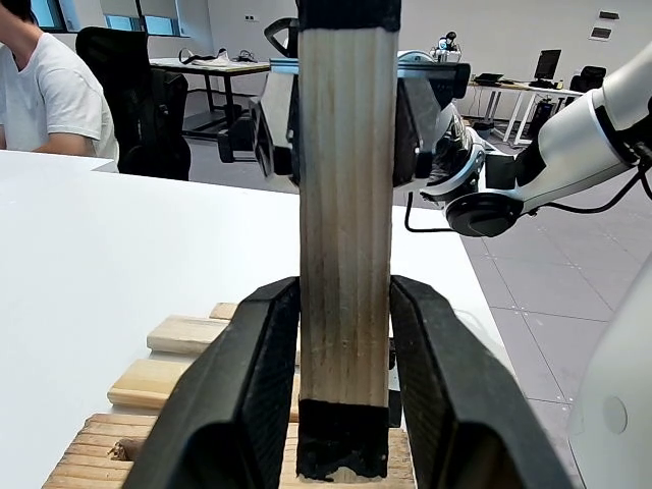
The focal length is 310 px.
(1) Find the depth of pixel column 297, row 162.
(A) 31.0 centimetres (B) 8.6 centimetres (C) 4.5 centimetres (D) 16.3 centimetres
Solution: (B) 8.6 centimetres
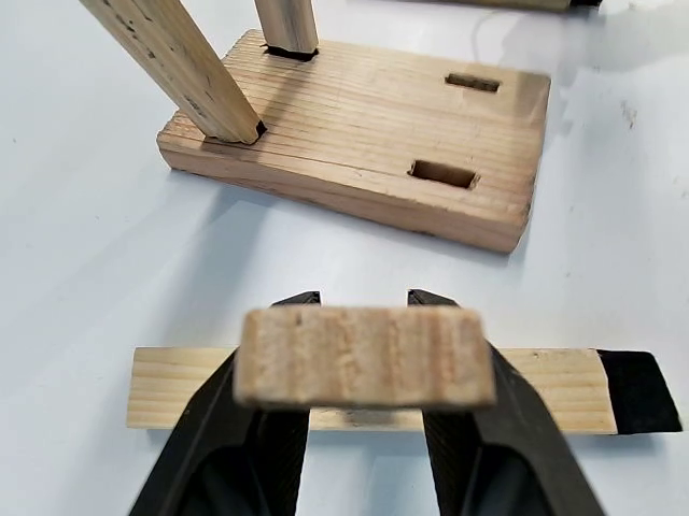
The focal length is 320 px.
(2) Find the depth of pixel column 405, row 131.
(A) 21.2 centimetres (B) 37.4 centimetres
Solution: (A) 21.2 centimetres
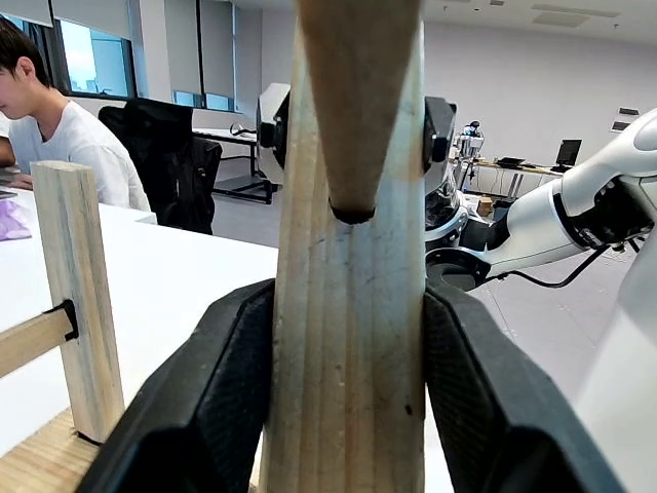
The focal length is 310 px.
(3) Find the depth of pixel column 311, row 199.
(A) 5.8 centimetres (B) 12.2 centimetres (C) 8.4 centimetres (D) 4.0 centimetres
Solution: (C) 8.4 centimetres
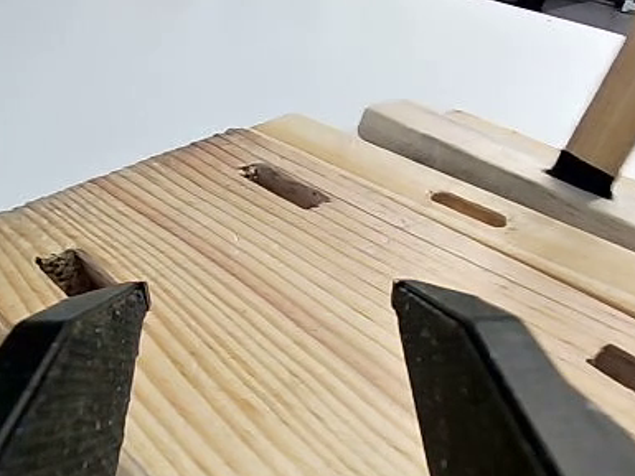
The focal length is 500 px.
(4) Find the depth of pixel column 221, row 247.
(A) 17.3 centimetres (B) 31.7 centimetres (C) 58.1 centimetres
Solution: (A) 17.3 centimetres
